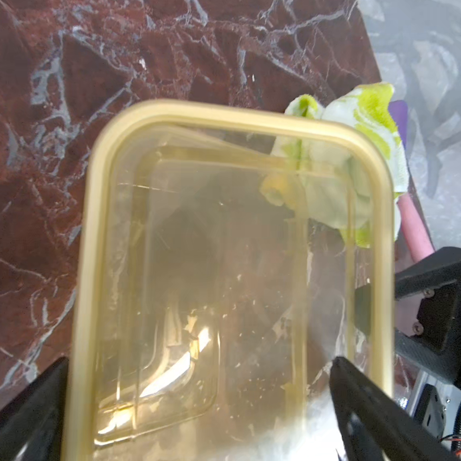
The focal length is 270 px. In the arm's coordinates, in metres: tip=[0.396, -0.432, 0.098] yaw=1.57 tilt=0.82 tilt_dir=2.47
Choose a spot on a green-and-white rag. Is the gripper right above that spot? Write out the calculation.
Green-and-white rag: at (359, 118)
Where the gripper would land: (130, 325)
Gap right in the image ~ 0.187 m
Gap up in the image ~ 0.155 m
Image right, in the arm's axes = (cos(yaw), sin(yaw)) = (cos(1.57), sin(1.57)) = (0.001, 1.000)
Image up, in the arm's axes = (-sin(yaw), cos(yaw)) = (-1.000, 0.001)
Move = gap right * image right + gap up * image up = 0.187 * (0.001, 1.000) + 0.155 * (-1.000, 0.001) = (-0.155, 0.187) m
Goal = tip + move = (0.396, -0.432) + (-0.155, 0.187) = (0.241, -0.245) m
Length of the move = sqrt((-0.155)**2 + 0.187**2) = 0.243 m
Lined up (within 0.02 m)? 0.243 >= 0.02, so no
